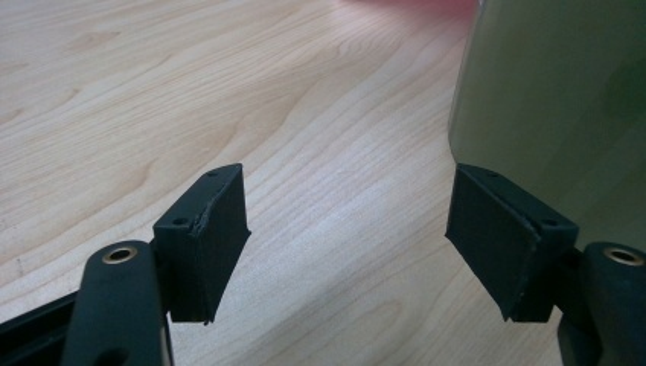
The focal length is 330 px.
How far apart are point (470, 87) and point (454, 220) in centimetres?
7.2

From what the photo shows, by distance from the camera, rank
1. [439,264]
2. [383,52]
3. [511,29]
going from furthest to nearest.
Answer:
[383,52] → [439,264] → [511,29]

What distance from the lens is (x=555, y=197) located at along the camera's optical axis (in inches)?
4.11

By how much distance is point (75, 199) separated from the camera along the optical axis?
0.525 feet

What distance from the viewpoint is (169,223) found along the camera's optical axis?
7.2cm

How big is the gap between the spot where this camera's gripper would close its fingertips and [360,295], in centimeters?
3.9

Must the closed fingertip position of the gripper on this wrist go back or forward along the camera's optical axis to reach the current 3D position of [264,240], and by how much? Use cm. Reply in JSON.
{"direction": "forward", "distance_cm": 3.1}

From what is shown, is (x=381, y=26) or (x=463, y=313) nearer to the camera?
(x=463, y=313)

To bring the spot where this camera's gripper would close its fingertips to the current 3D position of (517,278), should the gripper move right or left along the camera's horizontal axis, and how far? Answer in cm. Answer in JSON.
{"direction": "right", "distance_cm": 3.4}

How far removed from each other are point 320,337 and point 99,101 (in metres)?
0.198

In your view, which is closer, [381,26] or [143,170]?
[143,170]

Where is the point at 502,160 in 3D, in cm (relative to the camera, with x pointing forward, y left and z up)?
(12.3, -6.7, 0.8)

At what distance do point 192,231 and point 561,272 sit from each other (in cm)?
7.9

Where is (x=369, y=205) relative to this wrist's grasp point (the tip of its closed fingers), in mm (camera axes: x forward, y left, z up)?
(41, -12, -3)

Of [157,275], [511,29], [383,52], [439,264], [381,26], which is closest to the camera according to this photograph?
[157,275]

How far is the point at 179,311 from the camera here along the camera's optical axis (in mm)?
76

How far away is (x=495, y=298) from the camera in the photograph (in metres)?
0.081

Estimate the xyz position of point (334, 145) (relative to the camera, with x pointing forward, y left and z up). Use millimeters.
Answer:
(179, -6, 20)

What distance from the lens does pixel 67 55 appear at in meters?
0.244

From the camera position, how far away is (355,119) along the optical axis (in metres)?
0.192

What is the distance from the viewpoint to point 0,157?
179 millimetres

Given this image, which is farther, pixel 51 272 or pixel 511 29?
pixel 51 272

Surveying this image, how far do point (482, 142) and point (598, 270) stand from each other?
0.083 metres

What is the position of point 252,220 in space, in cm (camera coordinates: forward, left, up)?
(15.0, 3.2, -1.7)

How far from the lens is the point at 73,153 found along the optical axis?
0.180 metres

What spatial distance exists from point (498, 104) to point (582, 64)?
3.4 centimetres

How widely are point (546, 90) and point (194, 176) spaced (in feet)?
0.502
